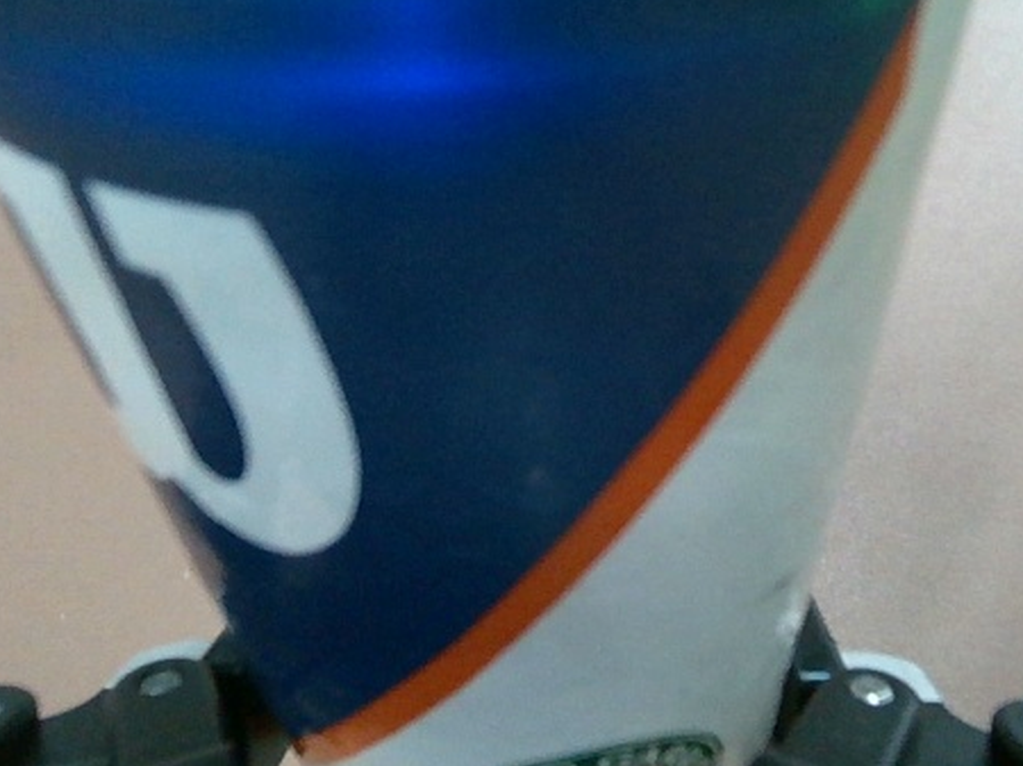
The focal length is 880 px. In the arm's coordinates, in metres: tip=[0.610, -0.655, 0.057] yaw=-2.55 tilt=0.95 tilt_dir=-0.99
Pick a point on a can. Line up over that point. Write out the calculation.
Can: at (498, 303)
Spot straight below the gripper: (553, 748)
Offset right in the image ≈ 0.004 m
Offset up in the image ≈ -0.042 m, ignoring height (the point only appears above the landing spot because of the viewpoint)
Image right, in the arm's axes = (cos(yaw), sin(yaw)) = (cos(-2.55), sin(-2.55)) = (-0.830, -0.558)
Image up, in the arm's axes = (-sin(yaw), cos(yaw)) = (0.558, -0.830)
Move = offset right × image right + offset up × image up = 0.004 × (-0.830, -0.558) + (-0.042) × (0.558, -0.830) = (-0.027, 0.033) m
New position = tip + move = (0.610, -0.655) + (-0.027, 0.033) = (0.583, -0.622) m
Distance to move = √((-0.027)² + 0.033²) = 0.043 m
Lined up already (within 0.02 m)? 0.043 ≥ 0.02, so no
